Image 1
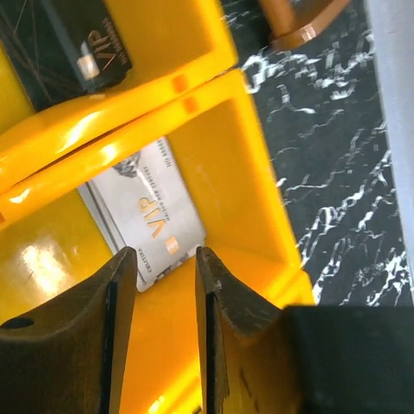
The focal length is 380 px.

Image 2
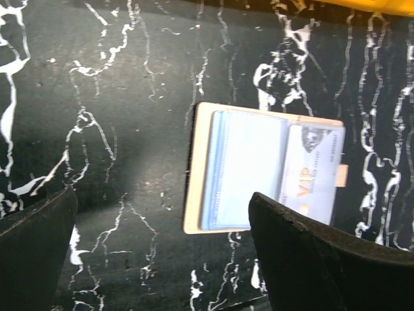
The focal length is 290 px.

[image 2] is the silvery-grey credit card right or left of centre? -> right
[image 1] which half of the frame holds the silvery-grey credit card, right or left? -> left
